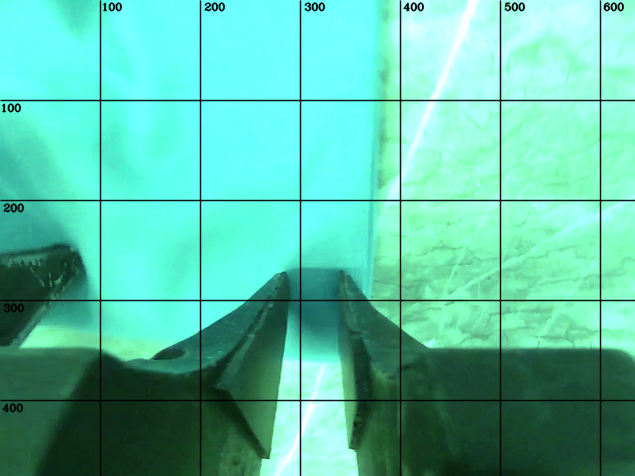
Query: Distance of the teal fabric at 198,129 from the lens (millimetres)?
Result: 153
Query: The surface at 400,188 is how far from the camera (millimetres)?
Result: 148
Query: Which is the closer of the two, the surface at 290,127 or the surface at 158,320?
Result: surface at 290,127
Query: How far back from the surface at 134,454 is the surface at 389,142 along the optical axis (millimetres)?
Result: 102
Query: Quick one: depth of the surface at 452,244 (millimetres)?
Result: 149
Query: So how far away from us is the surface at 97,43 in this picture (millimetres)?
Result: 150
